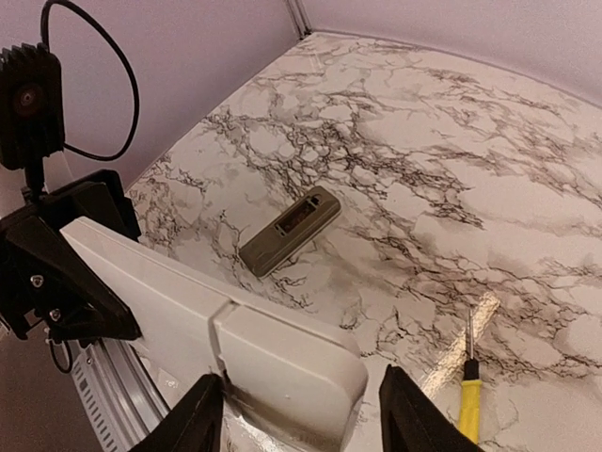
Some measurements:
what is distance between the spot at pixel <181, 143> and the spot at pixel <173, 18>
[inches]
approximately 10.6 inches
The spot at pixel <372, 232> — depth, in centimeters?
approximately 36.0 centimeters
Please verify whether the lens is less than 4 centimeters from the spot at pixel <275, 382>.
no
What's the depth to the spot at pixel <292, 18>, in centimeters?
approximately 73.3 centimeters
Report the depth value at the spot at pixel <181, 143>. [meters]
approximately 0.600 meters
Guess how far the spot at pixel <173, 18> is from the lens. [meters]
approximately 0.542 meters
